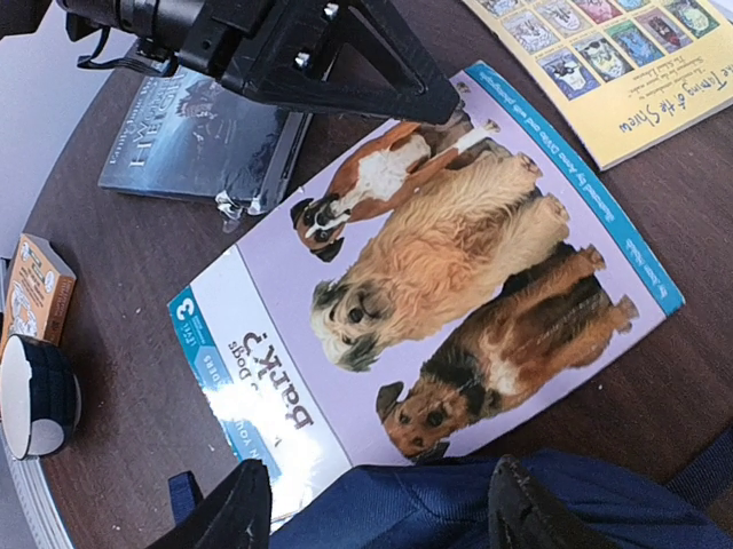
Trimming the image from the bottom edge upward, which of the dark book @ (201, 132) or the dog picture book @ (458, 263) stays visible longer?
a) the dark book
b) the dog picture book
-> a
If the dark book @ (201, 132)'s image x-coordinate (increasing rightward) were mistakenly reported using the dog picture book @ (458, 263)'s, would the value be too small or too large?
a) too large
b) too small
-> a
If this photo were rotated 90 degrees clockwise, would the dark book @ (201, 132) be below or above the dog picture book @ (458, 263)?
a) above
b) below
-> a
